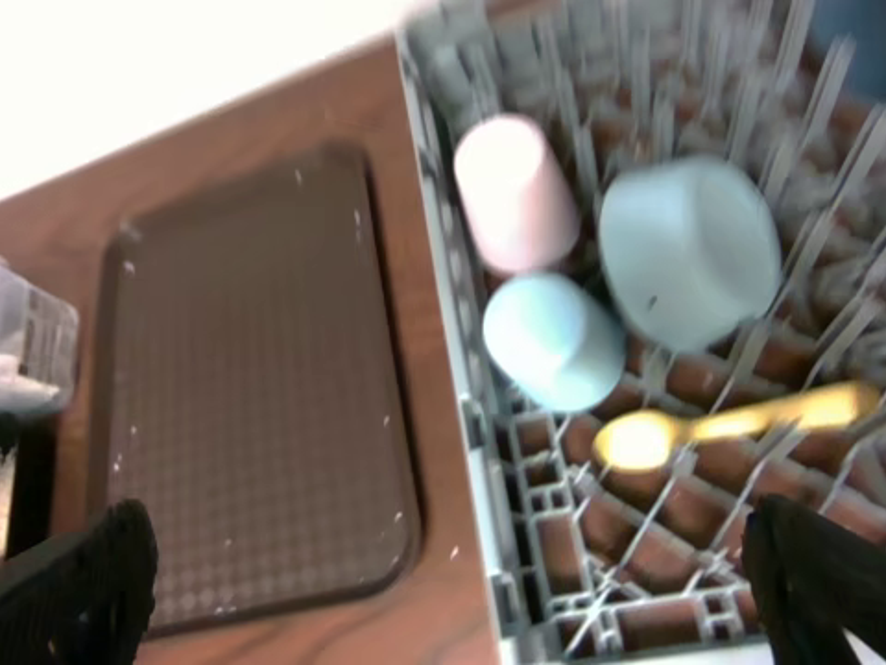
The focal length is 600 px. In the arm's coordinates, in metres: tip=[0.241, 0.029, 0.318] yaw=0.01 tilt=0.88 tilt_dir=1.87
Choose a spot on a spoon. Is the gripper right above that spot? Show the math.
Spoon: pixel (637, 442)
Going straight down, the gripper lands at: (606, 578)
Error right in the picture ≈ 0.028 m
Error up in the picture ≈ 0.077 m
Picture right, in the arm's axes = (cos(yaw), sin(yaw)) = (cos(0.01), sin(0.01)) = (1.000, 0.010)
Picture up, in the arm's axes = (-sin(yaw), cos(yaw)) = (-0.010, 1.000)
Move = error right · picture right + error up · picture up = 0.028 · (1.000, 0.010) + 0.077 · (-0.010, 1.000) = (0.027, 0.077) m
Target = tip + move = (0.241, 0.029) + (0.027, 0.077) = (0.268, 0.106) m
Length of the move = √(0.027² + 0.077²) = 0.082 m
Lined up (within 0.02 m)? 0.082 ≥ 0.02, so no
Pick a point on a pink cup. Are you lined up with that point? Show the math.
Pink cup: pixel (514, 193)
Going straight down, the gripper lands at: (606, 578)
Error right in the picture ≈ -0.023 m
Error up in the picture ≈ 0.207 m
Picture right, in the arm's axes = (cos(yaw), sin(yaw)) = (cos(0.01), sin(0.01)) = (1.000, 0.010)
Picture up, in the arm's axes = (-sin(yaw), cos(yaw)) = (-0.010, 1.000)
Move = error right · picture right + error up · picture up = -0.023 · (1.000, 0.010) + 0.207 · (-0.010, 1.000) = (-0.025, 0.207) m
Target = tip + move = (0.241, 0.029) + (-0.025, 0.207) = (0.216, 0.236) m
Length of the move = √((-0.025)² + 0.207²) = 0.209 m
Lined up (within 0.02 m)? 0.209 ≥ 0.02, so no
